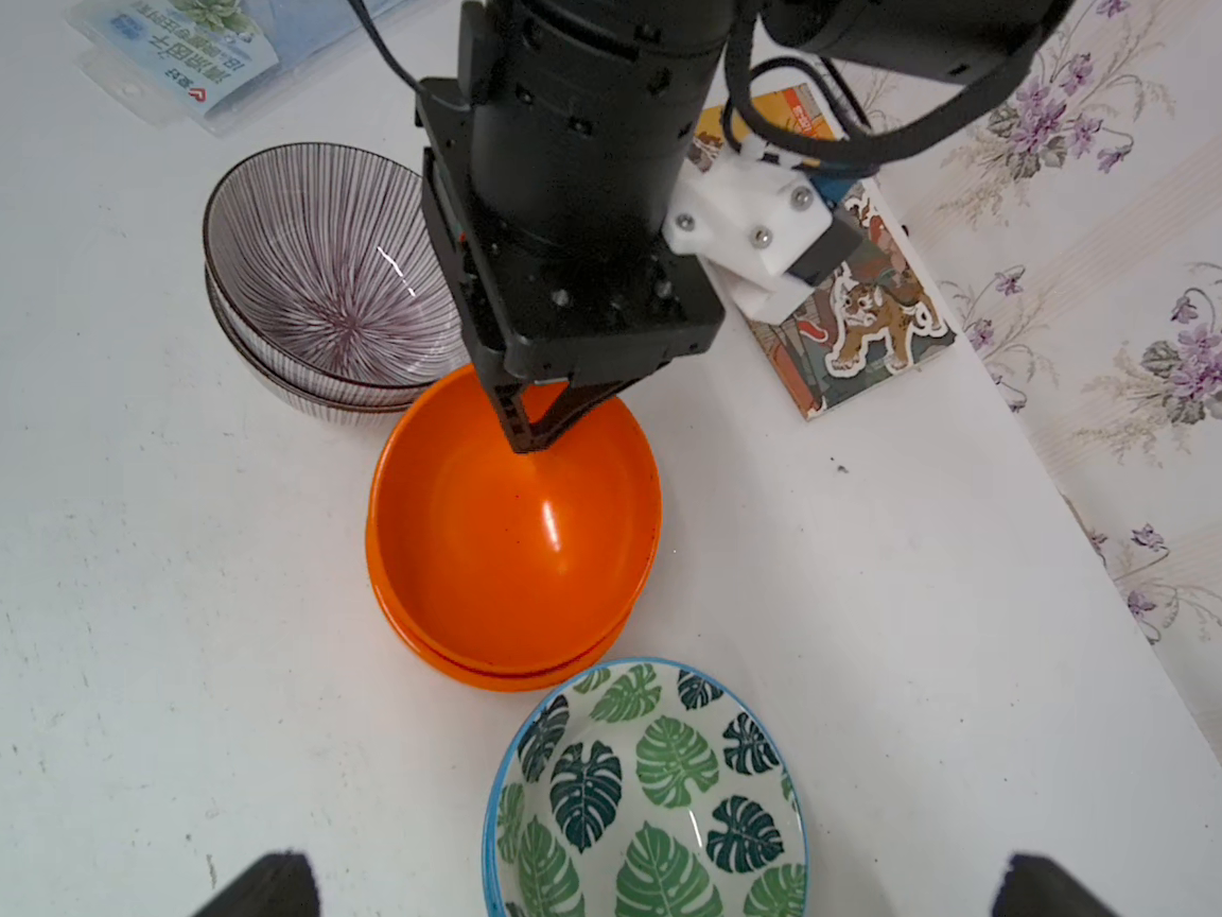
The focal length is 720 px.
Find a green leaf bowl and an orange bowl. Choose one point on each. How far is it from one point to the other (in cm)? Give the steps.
Green leaf bowl: at (644, 815), depth: about 30.1 cm
Orange bowl: at (509, 546), depth: about 30.9 cm
Gap in the image plane: about 12.0 cm
Depth gap = 30.9 - 30.1 = 0.8 cm
Straight-line distance = sqrt(gap in the image plane^2 + depth gap^2) = sqrt(12.0^2 + 0.8^2) = 12.0 cm
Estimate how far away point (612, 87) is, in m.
0.154
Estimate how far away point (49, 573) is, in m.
0.264
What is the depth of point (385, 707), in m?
0.295
